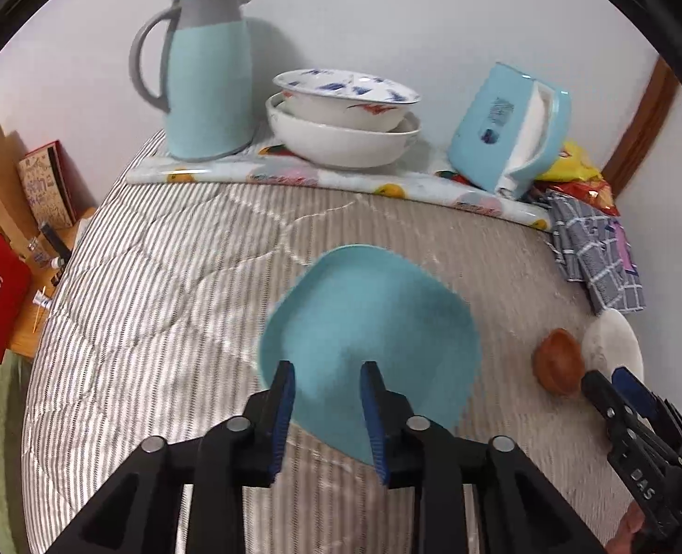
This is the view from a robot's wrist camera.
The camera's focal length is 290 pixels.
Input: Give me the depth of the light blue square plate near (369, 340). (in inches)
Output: 8.3
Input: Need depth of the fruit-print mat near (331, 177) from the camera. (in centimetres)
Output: 31.0
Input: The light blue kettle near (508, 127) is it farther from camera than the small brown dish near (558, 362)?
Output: Yes.
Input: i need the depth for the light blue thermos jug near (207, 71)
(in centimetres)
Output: 23.5
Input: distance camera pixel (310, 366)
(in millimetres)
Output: 192
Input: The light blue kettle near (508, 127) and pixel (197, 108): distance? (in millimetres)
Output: 393
